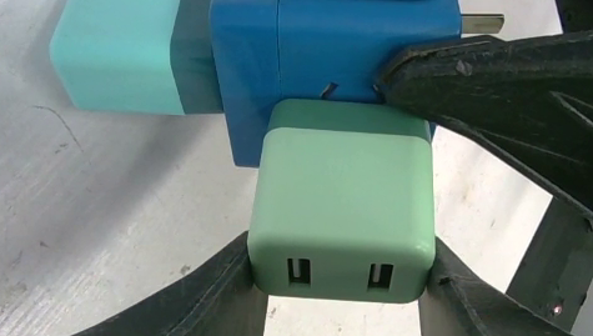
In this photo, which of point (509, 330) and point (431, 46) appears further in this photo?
point (431, 46)

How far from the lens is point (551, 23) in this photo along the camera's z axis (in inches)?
14.75

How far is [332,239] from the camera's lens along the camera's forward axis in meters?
0.112

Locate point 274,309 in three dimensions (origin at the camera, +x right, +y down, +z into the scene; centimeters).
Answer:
(-0.9, 6.3, 24.3)

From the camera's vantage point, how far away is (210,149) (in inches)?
8.43

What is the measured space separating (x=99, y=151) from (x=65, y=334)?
0.062m

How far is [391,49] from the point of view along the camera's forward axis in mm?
122

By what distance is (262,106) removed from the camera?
5.58 inches

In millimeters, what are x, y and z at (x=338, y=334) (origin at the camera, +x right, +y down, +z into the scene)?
(22, 84, 270)

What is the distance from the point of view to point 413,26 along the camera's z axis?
118 mm

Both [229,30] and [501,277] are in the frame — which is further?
[501,277]

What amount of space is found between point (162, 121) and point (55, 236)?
0.052 m

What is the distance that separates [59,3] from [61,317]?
0.101 m

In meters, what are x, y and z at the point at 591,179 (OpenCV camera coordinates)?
(0.083, 0.003, 0.144)

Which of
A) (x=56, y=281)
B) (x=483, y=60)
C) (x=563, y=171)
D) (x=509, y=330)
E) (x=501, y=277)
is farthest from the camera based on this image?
(x=501, y=277)

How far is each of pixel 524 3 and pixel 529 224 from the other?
0.524 ft

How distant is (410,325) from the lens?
0.307 metres

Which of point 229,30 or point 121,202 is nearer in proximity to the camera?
point 229,30

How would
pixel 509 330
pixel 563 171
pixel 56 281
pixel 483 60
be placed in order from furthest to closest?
pixel 56 281, pixel 563 171, pixel 483 60, pixel 509 330

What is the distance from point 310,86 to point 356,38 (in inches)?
0.74

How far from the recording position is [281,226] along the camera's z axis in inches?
4.46

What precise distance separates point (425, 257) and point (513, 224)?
0.292 metres

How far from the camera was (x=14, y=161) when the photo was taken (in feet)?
0.569
